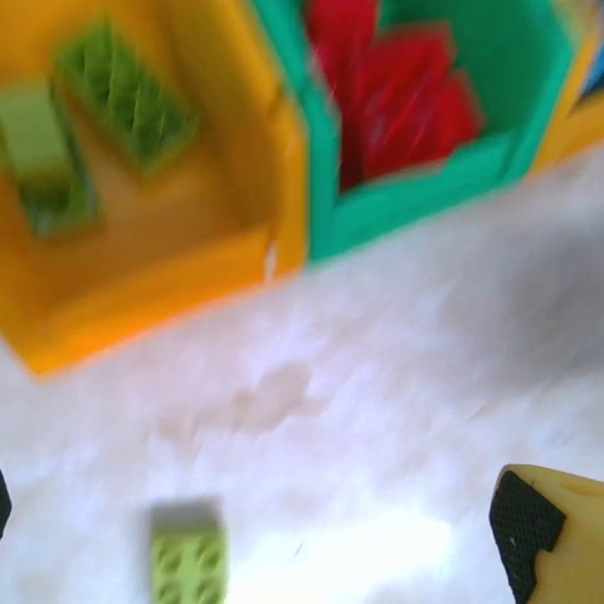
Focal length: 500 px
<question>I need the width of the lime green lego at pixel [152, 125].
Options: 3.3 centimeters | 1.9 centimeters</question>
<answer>3.3 centimeters</answer>
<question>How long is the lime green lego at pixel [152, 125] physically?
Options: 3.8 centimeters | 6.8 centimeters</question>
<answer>6.8 centimeters</answer>
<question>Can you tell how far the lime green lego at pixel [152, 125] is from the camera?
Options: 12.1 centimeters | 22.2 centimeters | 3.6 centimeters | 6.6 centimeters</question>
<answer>22.2 centimeters</answer>
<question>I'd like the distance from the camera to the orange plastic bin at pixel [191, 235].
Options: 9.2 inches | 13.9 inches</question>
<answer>9.2 inches</answer>
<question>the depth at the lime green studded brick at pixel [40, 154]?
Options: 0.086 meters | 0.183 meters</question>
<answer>0.183 meters</answer>
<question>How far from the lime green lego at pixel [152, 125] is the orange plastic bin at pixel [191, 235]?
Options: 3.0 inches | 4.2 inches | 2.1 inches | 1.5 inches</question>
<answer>2.1 inches</answer>
